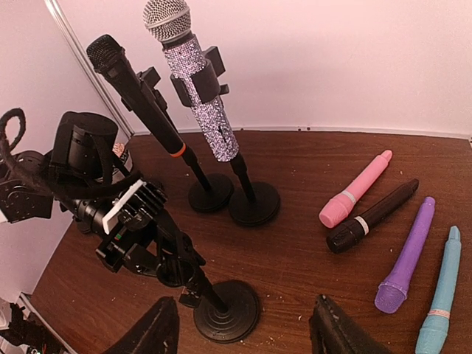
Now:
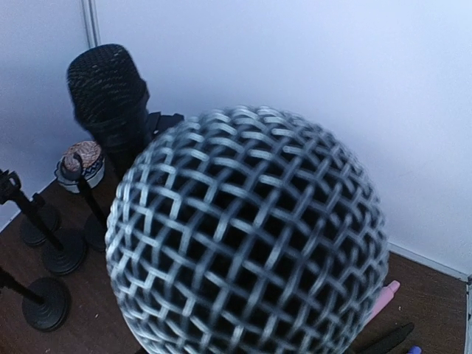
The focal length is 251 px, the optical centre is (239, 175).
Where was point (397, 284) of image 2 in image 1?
[389, 151]
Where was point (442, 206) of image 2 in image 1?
[396, 72]
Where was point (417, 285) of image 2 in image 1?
[414, 151]
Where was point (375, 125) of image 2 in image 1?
[301, 33]
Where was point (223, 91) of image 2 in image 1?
hidden
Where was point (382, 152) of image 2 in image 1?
[319, 51]
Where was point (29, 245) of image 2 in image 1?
[87, 233]
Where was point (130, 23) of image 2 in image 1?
hidden
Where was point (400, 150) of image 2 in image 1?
[331, 43]
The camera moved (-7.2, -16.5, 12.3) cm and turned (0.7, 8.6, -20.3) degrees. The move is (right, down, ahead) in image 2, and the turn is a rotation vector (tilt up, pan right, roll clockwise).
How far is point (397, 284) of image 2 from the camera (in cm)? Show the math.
Same point in image 1: (389, 151)
Lens distortion: too large to triangulate
Depth: about 40.9 cm
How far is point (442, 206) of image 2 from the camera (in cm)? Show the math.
Same point in image 1: (396, 72)
Lens distortion: too large to triangulate
Depth: about 39.4 cm
